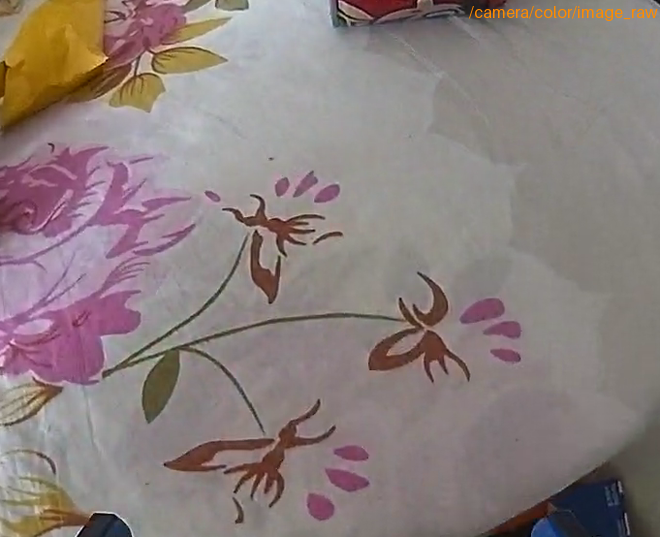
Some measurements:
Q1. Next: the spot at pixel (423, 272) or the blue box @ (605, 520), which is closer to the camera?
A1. spot at pixel (423, 272)

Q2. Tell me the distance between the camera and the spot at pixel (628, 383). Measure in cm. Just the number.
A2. 17.3

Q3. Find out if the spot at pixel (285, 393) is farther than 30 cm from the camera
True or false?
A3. False.

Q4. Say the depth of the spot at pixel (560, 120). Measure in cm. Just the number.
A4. 22.7

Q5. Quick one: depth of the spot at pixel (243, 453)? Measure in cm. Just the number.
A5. 18.5

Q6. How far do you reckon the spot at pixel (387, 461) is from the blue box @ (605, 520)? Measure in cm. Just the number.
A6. 28.0

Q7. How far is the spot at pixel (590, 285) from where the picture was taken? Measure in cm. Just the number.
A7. 19.1

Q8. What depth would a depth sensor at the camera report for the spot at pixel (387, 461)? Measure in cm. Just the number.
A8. 17.5

